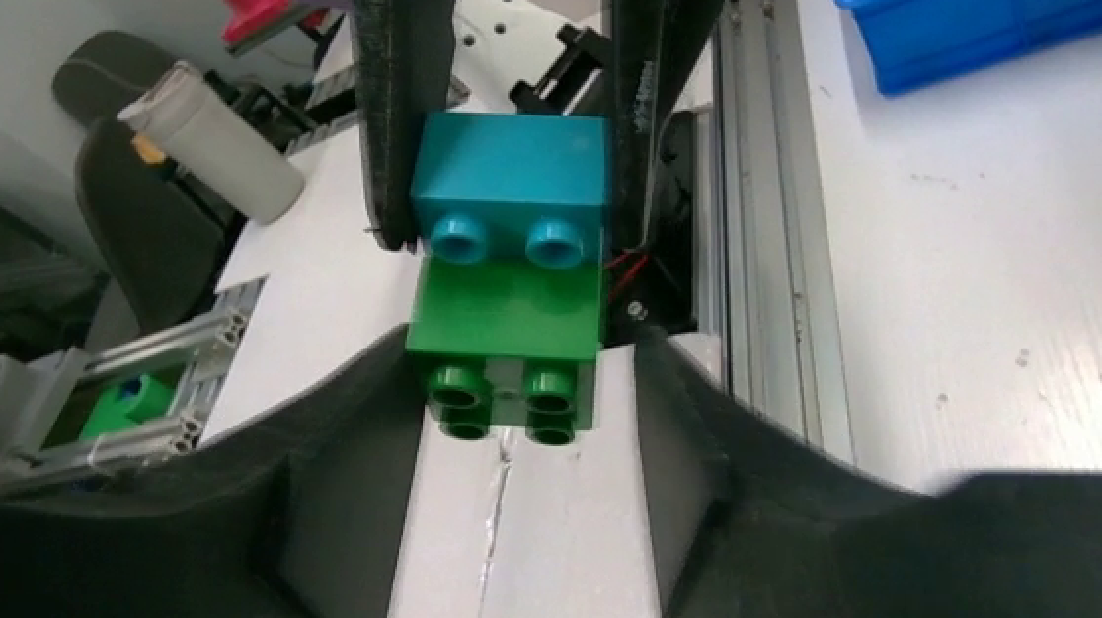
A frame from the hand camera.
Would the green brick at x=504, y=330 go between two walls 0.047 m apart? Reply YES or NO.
YES
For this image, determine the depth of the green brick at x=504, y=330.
around 0.130 m
